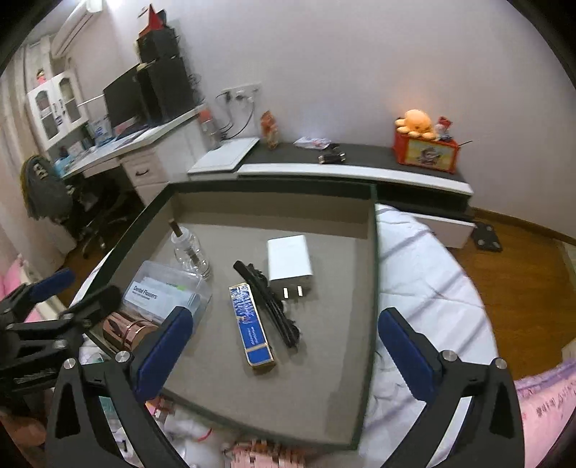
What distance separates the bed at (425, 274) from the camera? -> Looks like 19.5 centimetres.
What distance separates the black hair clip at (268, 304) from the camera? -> Looks like 18.5 centimetres.
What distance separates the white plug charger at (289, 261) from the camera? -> Looks like 20.5 centimetres.
